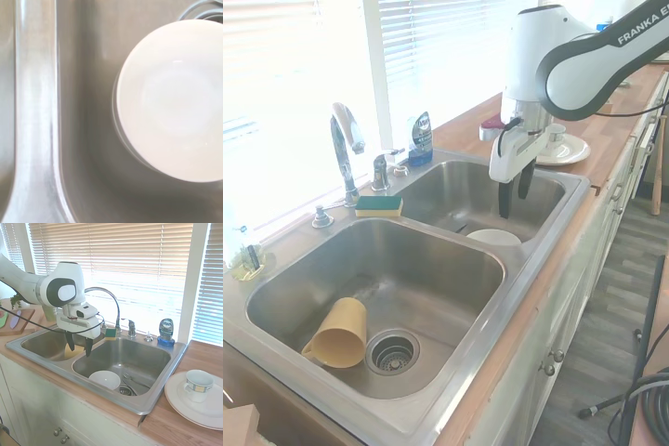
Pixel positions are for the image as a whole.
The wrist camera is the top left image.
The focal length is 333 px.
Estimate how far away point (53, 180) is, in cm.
21.0
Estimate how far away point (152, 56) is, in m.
0.322
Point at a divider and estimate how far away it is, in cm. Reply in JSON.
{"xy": [35, 89], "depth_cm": 21.4}
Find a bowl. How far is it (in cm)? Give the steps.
Location: (193, 100)
Endpoints: (195, 19), (195, 181)
Apparent span = 181 − 19 = 162 px
Actual span ≈ 14.8 cm
Distance = focal length × actual span ÷ apparent span = 333 × 14.8 ÷ 162 = 30.4 cm
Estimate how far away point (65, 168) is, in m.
0.220
